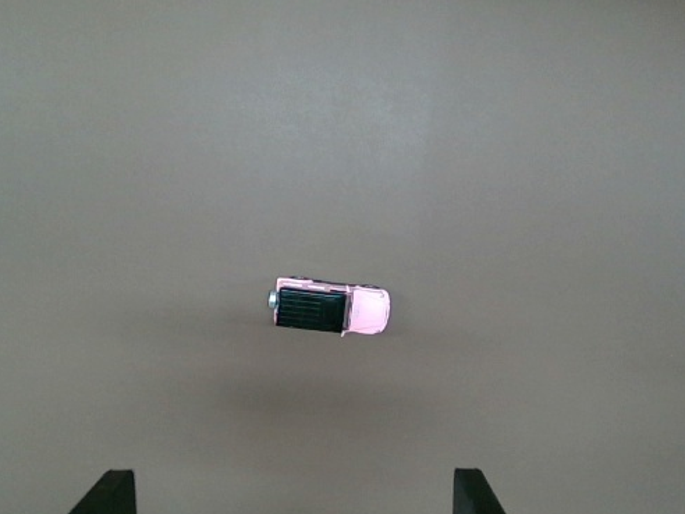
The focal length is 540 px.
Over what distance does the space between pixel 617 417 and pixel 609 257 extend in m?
0.192

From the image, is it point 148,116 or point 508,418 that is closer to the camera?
point 148,116

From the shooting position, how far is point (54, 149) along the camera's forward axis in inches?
23.09

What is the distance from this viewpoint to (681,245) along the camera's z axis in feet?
2.007

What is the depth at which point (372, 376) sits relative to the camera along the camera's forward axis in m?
0.623

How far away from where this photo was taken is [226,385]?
62.1 centimetres

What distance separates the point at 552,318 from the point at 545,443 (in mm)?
152

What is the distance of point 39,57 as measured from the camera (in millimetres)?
575

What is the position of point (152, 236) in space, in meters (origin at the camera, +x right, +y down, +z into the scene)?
(-0.213, -0.023, 0.599)

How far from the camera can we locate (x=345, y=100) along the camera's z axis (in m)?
0.586

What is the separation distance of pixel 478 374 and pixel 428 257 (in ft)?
0.492

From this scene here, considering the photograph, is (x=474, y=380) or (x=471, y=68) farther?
(x=474, y=380)

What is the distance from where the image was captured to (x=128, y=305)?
1.995 ft

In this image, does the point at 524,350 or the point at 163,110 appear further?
the point at 524,350

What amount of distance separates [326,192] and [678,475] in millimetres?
539

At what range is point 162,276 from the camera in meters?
0.605

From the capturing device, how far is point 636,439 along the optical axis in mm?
638

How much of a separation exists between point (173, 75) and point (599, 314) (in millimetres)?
543

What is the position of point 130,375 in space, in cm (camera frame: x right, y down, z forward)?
(-24.8, 13.8, 61.7)

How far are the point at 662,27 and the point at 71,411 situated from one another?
786 mm

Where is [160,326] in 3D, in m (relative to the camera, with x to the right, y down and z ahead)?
(-0.209, 0.080, 0.612)
